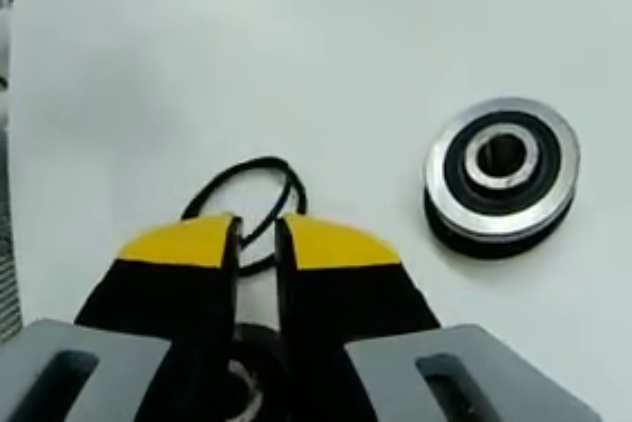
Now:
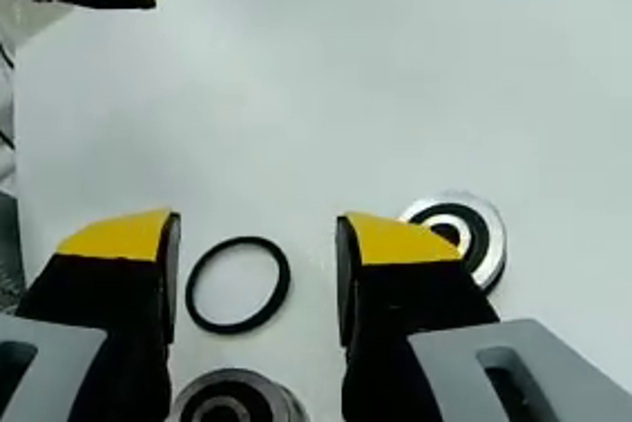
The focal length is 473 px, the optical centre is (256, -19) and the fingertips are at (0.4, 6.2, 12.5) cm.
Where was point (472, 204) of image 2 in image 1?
[538, 114]
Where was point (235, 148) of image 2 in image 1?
[241, 73]
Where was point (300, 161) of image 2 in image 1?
[315, 83]
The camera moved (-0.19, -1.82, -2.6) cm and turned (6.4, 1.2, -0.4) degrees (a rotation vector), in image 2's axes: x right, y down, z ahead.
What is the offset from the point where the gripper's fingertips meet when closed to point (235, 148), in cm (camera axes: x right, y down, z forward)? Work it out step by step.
Match in image 1: (241, 73)
Lens distortion: too large to triangulate
Estimated depth: about 23.4 cm
Right of the camera: about -1.1 cm
Down from the camera: about 8.7 cm
From the fingertips = (right, down, depth) - fingertips = (-1.1, 8.7, 23.4) - (0.4, 6.2, 12.5) = (-1.5, 2.5, 10.9) cm
Between the fingers? no
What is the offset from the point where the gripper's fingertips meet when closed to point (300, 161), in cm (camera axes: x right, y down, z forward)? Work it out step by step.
Match in image 1: (315, 83)
Lens distortion: too large to triangulate
Estimated depth: about 20.8 cm
Right of the camera: about 2.0 cm
Down from the camera: about 8.4 cm
From the fingertips = (right, down, depth) - fingertips = (2.0, 8.4, 20.8) - (0.4, 6.2, 12.5) = (1.6, 2.2, 8.3) cm
Between the fingers? no
